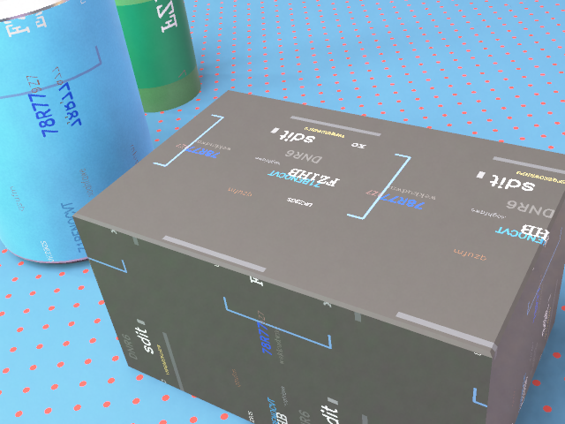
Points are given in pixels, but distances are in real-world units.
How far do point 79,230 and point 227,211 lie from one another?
0.150 feet

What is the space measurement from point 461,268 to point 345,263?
2.7 cm

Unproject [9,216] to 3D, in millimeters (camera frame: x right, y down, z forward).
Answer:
(-107, 2, 275)

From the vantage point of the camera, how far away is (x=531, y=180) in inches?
7.42

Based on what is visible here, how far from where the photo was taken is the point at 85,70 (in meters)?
0.247

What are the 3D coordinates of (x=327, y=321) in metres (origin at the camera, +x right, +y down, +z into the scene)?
(0.011, 0.026, 0.166)

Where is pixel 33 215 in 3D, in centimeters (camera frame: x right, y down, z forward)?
(-9.6, 0.2, 27.0)

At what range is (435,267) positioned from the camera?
16.6cm

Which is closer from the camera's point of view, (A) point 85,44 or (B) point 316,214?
(B) point 316,214

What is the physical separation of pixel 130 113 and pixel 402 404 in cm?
16.1

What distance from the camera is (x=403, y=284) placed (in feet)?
0.533

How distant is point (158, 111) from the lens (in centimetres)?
38.7

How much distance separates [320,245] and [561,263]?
0.083 metres

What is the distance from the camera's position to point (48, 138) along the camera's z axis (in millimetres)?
251

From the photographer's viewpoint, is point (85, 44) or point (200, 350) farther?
point (85, 44)

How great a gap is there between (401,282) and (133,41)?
248 millimetres

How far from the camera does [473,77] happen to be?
14.89 inches

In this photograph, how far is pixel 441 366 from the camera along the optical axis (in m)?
0.154

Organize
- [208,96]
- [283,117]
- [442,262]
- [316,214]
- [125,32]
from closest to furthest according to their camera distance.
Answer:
1. [442,262]
2. [316,214]
3. [283,117]
4. [125,32]
5. [208,96]

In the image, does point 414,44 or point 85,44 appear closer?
point 85,44

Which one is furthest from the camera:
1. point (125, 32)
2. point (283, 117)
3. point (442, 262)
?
point (125, 32)

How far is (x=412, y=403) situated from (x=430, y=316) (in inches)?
1.04

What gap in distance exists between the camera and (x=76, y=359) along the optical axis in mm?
247
